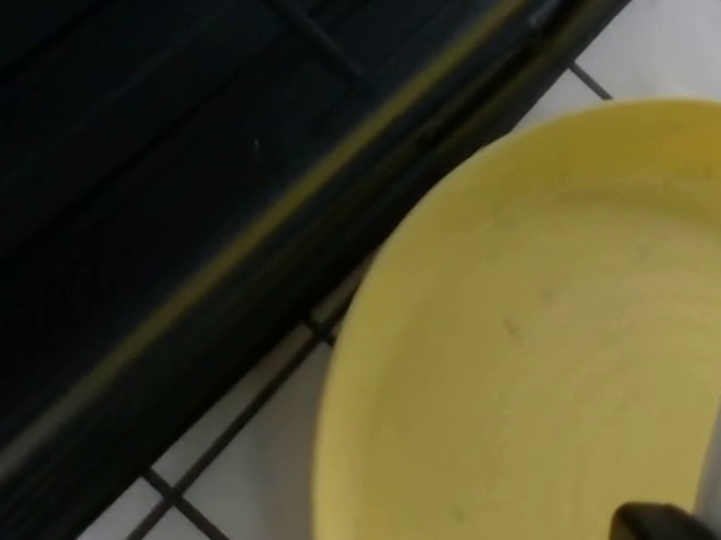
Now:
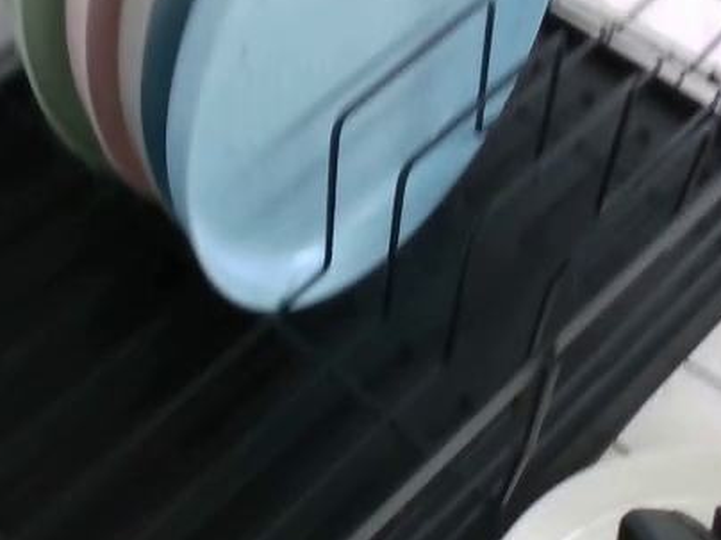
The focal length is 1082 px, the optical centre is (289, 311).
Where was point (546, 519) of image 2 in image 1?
[483, 174]
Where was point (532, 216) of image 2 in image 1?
out of view
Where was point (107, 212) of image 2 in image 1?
out of view
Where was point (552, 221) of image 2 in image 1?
out of view
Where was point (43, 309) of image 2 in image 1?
out of view
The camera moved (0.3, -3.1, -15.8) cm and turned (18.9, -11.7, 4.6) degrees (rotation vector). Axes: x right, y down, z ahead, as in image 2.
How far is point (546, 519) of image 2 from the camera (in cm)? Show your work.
In image 1: (483, 174)
Lens distortion: small
Without the rotation = (483, 174) rotated by (-18.9, 11.7, -4.6) degrees = (731, 512)
Shift in x = 731 − 546 = 185 px
Pixels from centre = 731 − 289 = 442 px
Depth = (focal length × move right − pixels from centre × move ahead) / shift = (1082 × 0.3 − 442 × (-15.8)) / 185 = (324.6 − (-6983.6)) / 185 = 7308.2 / 185 = 39.5 cm
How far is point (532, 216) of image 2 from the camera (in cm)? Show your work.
In image 1: out of view, so can't triangulate
Estimated depth ≈ 47.8 cm
